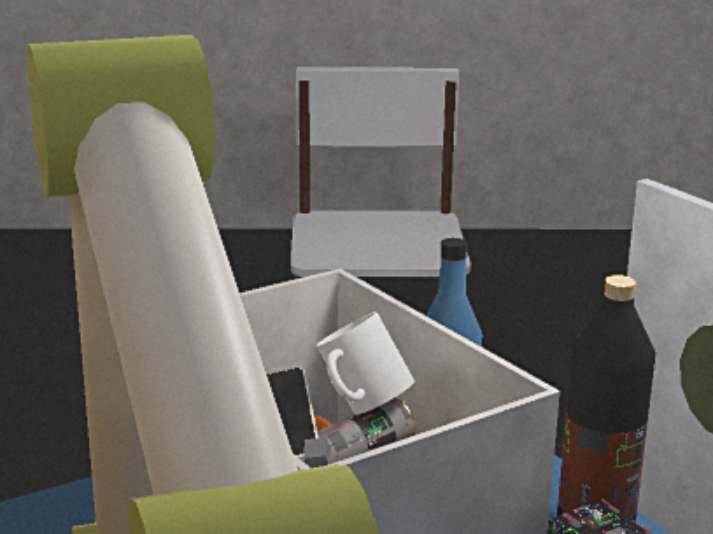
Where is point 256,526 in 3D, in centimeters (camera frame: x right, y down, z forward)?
(-5.1, 13.1, 62.6)

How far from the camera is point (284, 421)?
1355mm

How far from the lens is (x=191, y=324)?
0.726 m

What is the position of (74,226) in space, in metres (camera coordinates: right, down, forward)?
(-0.207, -0.029, 0.914)

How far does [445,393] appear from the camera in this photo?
1416 millimetres

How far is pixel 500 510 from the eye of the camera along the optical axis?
126.8 cm

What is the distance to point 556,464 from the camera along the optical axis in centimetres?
155.2

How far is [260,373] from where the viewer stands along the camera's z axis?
729 mm

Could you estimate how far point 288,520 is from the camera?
0.631 metres

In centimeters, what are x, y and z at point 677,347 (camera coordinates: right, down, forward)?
(47.7, 12.0, 185.5)

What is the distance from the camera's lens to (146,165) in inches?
31.97

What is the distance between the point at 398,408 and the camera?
4.535 ft
